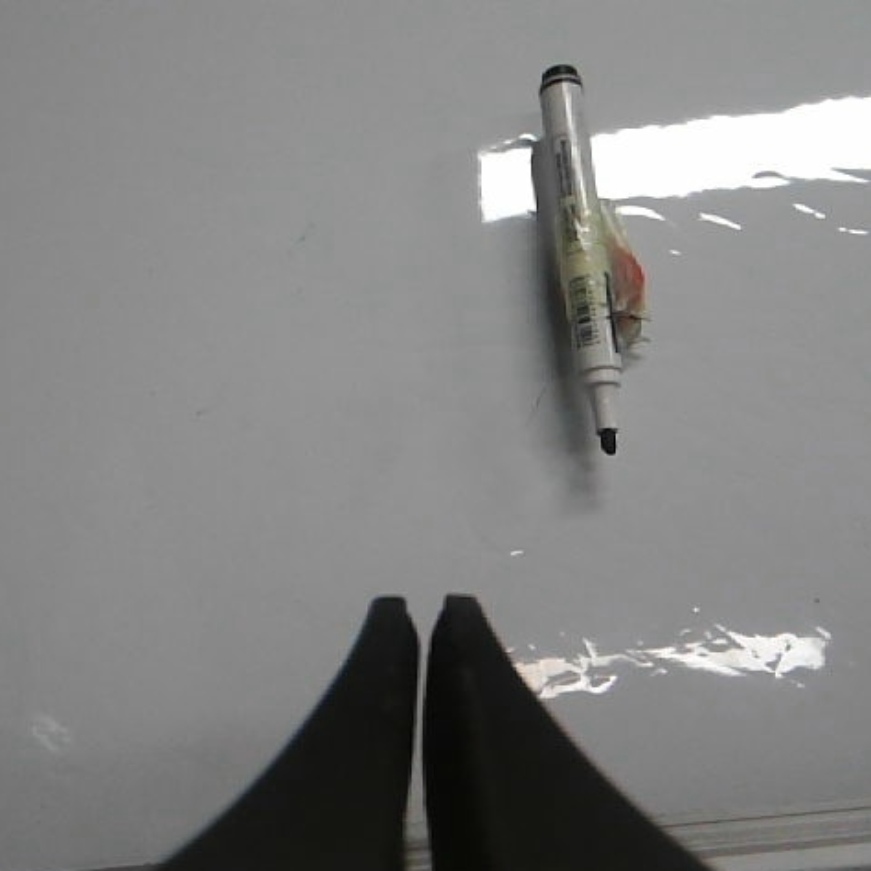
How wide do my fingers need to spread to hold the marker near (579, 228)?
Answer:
Approximately 0.6 inches
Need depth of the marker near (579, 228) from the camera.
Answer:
Approximately 11.6 inches
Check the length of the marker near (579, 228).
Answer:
Approximately 5.2 inches
